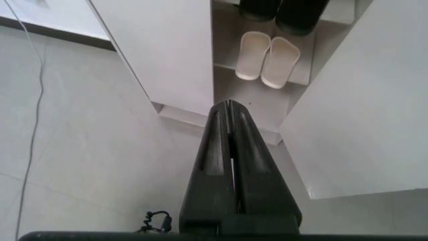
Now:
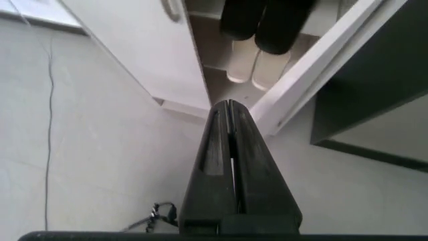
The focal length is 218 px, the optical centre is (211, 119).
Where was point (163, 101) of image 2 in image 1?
[162, 107]
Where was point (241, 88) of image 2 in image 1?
[242, 95]
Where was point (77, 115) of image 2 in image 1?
[66, 122]
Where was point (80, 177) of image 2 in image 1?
[63, 189]
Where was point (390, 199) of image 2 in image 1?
[397, 212]
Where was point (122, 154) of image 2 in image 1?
[112, 164]
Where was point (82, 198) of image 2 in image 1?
[62, 213]
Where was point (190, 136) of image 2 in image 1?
[188, 145]
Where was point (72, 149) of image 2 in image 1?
[57, 158]
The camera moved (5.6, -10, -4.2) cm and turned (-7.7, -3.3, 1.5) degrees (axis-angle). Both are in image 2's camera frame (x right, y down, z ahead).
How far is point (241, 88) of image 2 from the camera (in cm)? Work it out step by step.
Match in image 1: (242, 95)
Lens distortion: small
Without the rotation = (242, 95) rotated by (7.7, 3.3, -1.5) degrees = (255, 63)
Parallax in y = 63 - 88 = -25 px
Pixels from centre = 63 - 119 = -56 px
Depth = (focal length · move down - pixels from centre · move ahead) / parallax = (218 · (-10) - (-56) · (-4.2)) / (-25) = (-2180 - 235.2) / (-25) = -2415.2 / (-25) = 96.6 cm
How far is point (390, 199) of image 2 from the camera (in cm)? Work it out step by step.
Match in image 1: (397, 212)
Lens distortion: too large to triangulate
Depth ≈ 95.6 cm
